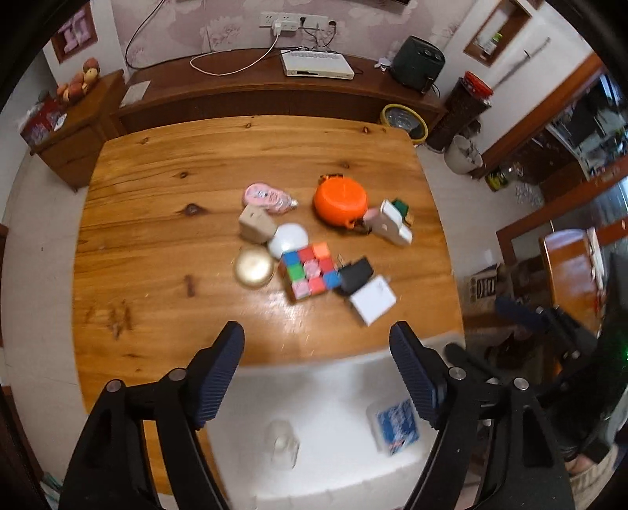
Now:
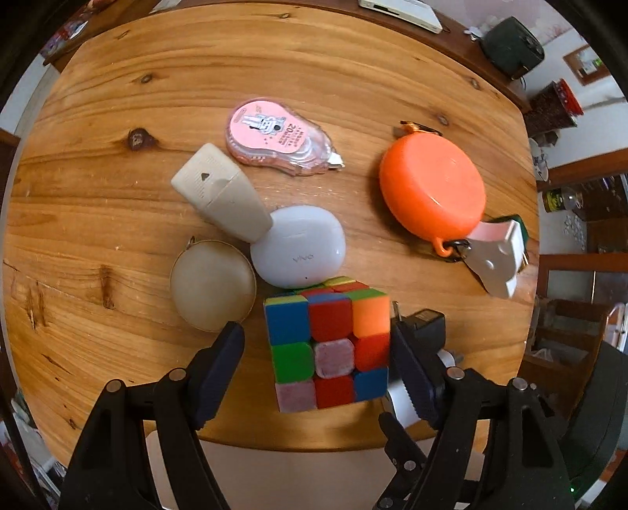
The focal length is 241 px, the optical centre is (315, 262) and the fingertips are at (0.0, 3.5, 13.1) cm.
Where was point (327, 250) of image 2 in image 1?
[300, 238]
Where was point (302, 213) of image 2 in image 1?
[286, 227]
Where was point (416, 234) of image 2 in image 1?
[336, 224]
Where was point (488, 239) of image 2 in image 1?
[374, 215]
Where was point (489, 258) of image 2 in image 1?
[382, 224]
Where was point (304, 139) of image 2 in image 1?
[279, 197]
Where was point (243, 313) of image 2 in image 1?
[270, 274]
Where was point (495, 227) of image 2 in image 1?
[377, 208]
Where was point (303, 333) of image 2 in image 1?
[297, 260]
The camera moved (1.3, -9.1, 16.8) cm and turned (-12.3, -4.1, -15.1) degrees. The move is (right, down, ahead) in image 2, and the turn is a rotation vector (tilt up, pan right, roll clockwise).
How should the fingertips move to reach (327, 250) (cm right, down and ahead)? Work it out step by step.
Match in image 1: (300, 238)
Lens distortion: small
With the camera's turn undone = (300, 238) rotated by (12.3, 4.1, 15.1) degrees = (331, 183)
Disparity in y = 183 − 250 = -67 px
Pixels from centre = 183 − 262 = -79 px
Depth = (focal length × move down − pixels from centre × move ahead) ÷ disparity = (241 × (-9.1) − (-79) × 16.8) ÷ (-67) = (-2193.1 − (-1327.2)) ÷ (-67) = -865.9 ÷ (-67) = 12.9 cm
Right of the camera = (x − centre x) × depth ÷ focal length = (327 − 315) × 12.9 ÷ 241 = 0.6 cm
Down from the camera = (y − centre y) × depth ÷ focal length = (250 − 262) × 12.9 ÷ 241 = -0.6 cm
Offset = (right, down, depth) − fingertips = (0.6, -0.6, 12.9) − (0.0, 3.5, 13.1) = (0.6, -4.1, -0.2) cm
Between the fingers? no
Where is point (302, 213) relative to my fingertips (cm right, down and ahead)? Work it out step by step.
Match in image 1: (286, 227)
Lens distortion: small
With the camera's turn undone = (286, 227) rotated by (12.3, 4.1, 15.1) degrees = (320, 168)
Disparity in y = 168 − 213 = -45 px
Pixels from centre = 168 − 262 = -94 px
Depth = (focal length × move down − pixels from centre × move ahead) ÷ disparity = (241 × (-9.1) − (-94) × 16.8) ÷ (-45) = (-2193.1 − (-1579.2)) ÷ (-45) = -613.9 ÷ (-45) = 13.6 cm
Right of the camera = (x − centre x) × depth ÷ focal length = (302 − 315) × 13.6 ÷ 241 = -0.7 cm
Down from the camera = (y − centre y) × depth ÷ focal length = (213 − 262) × 13.6 ÷ 241 = -2.8 cm
Offset = (right, down, depth) − fingertips = (-0.7, -2.8, 13.6) − (0.0, 3.5, 13.1) = (-0.7, -6.3, 0.5) cm
Between the fingers? no
